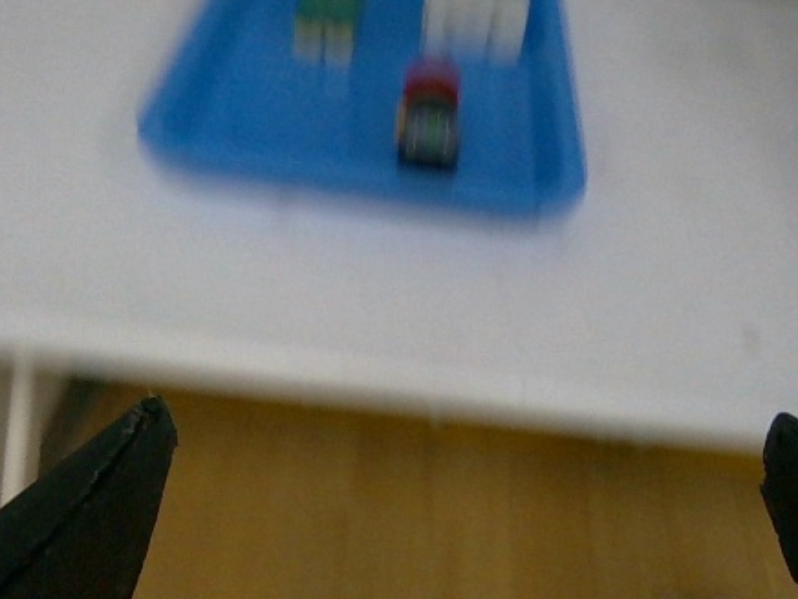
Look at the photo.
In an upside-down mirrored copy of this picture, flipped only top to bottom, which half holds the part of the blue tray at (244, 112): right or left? Left.
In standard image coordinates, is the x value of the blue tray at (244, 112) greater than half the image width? No.
